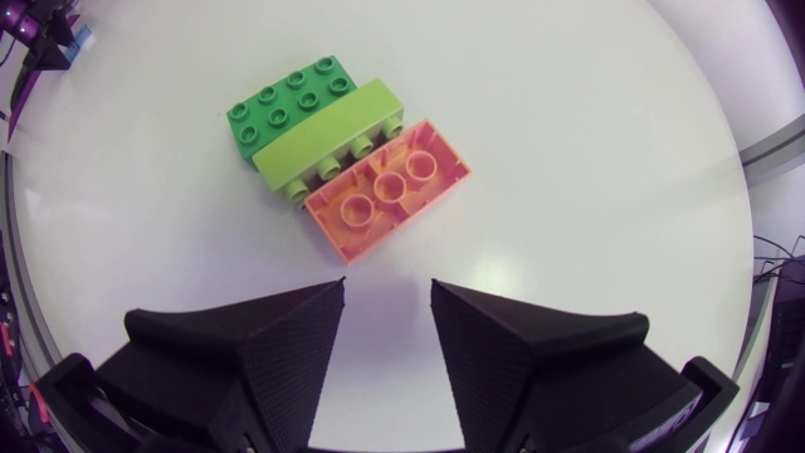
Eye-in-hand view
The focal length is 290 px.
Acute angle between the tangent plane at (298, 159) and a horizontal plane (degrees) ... 5
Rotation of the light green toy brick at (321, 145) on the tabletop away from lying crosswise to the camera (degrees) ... 37
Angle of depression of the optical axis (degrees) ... 80
